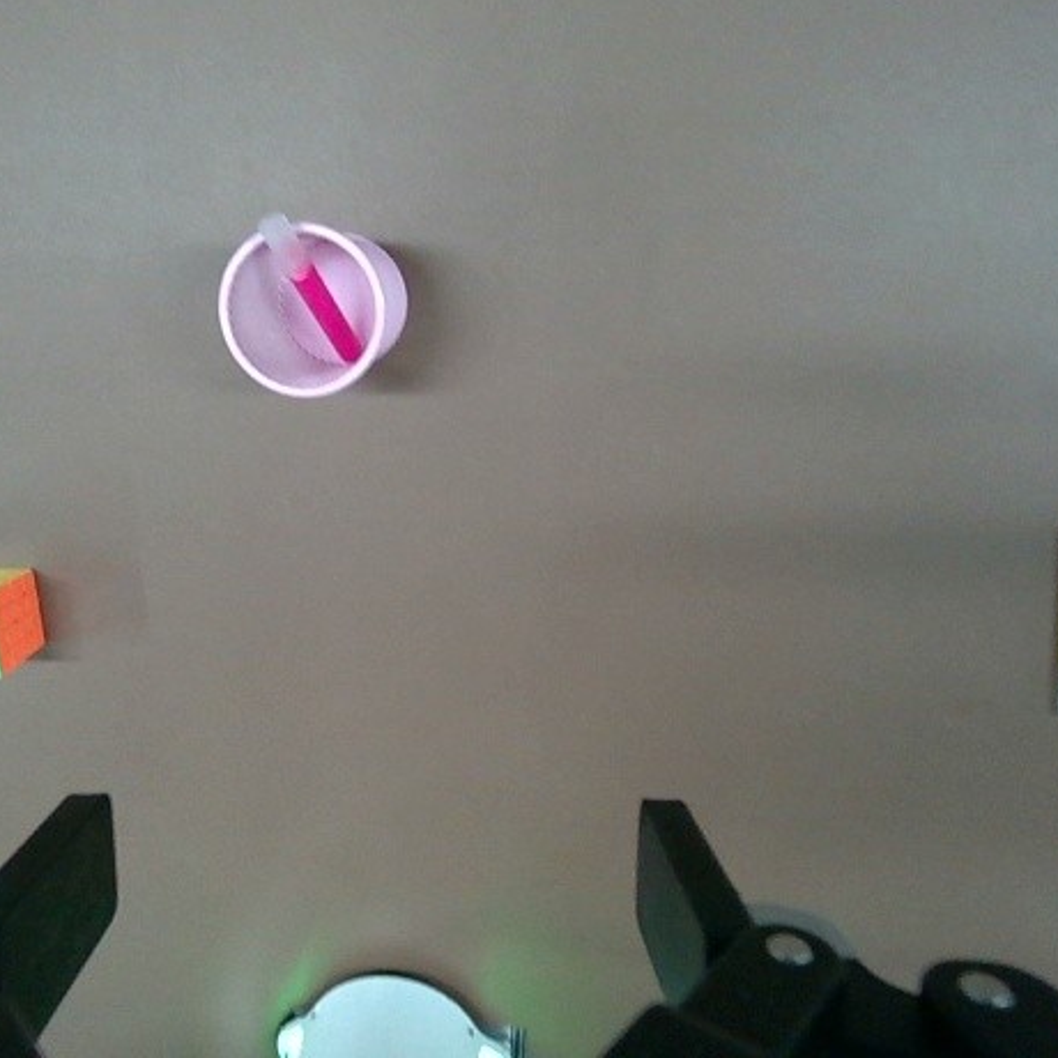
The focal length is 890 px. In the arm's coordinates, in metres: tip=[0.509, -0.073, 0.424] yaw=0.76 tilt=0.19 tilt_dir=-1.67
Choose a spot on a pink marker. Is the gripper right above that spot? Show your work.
Pink marker: pixel (290, 251)
Going straight down, the gripper lands at: (510, 472)
Gap right in the image ≈ -0.105 m
Gap up in the image ≈ 0.133 m
Image right, in the arm's axes = (cos(yaw), sin(yaw)) = (cos(0.76), sin(0.76)) = (0.725, 0.689)
Image up, in the arm's axes = (-sin(yaw), cos(yaw)) = (-0.689, 0.725)
Move = gap right × image right + gap up × image up = -0.105 × (0.725, 0.689) + 0.133 × (-0.689, 0.725) = (-0.168, 0.024) m
Target = tip + move = (0.509, -0.073) + (-0.168, 0.024) = (0.341, -0.049) m
Distance to move = √((-0.168)² + 0.024²) = 0.170 m
Lined up (within 0.02 m)? 0.170 ≥ 0.02, so no
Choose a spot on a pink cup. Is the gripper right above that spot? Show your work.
Pink cup: pixel (279, 346)
Going straight down, the gripper lands at: (510, 472)
Gap right in the image ≈ -0.134 m
Gap up in the image ≈ 0.085 m
Image right, in the arm's axes = (cos(yaw), sin(yaw)) = (cos(0.76), sin(0.76)) = (0.725, 0.689)
Image up, in the arm's axes = (-sin(yaw), cos(yaw)) = (-0.689, 0.725)
Move = gap right × image right + gap up × image up = -0.134 × (0.725, 0.689) + 0.085 × (-0.689, 0.725) = (-0.156, -0.031) m
Target = tip + move = (0.509, -0.073) + (-0.156, -0.031) = (0.353, -0.104) m
Distance to move = √((-0.156)² + (-0.031)²) = 0.159 m
Lined up (within 0.02 m)? 0.159 ≥ 0.02, so no
